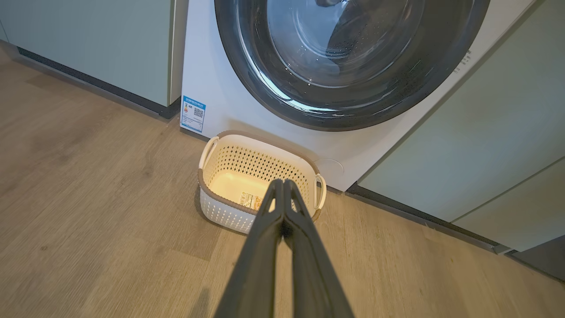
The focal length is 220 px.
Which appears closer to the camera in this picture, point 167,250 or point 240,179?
point 167,250

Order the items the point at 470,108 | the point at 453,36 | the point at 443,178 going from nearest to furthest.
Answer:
the point at 453,36
the point at 470,108
the point at 443,178

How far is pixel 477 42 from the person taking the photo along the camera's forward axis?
16.54 inches

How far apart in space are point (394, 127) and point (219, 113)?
48.9cm

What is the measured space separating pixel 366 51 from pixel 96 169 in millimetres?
710

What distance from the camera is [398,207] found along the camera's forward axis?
0.812 meters

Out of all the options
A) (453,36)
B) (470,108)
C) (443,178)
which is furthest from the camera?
(443,178)

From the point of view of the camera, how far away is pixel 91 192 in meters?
0.501

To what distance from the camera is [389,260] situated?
69.8cm

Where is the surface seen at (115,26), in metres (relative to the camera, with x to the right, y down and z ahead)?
(-0.412, -0.311, 0.517)

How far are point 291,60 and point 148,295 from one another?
22.63 inches

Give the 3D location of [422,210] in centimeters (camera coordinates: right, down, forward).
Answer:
(51.3, 21.2, 79.5)

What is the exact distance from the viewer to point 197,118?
26.25 inches

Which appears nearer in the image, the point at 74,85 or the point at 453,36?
the point at 453,36

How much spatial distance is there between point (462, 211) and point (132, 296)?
101.3 centimetres

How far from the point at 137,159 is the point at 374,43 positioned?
66.8cm

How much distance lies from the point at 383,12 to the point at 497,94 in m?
0.335

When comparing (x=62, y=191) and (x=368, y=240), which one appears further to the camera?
(x=368, y=240)

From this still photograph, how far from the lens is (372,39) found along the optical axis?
0.456 metres

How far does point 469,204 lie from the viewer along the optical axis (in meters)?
0.742

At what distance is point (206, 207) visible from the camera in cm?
51.2

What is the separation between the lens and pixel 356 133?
0.611m

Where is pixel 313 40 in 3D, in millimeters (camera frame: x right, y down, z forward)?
(68, -247, 481)
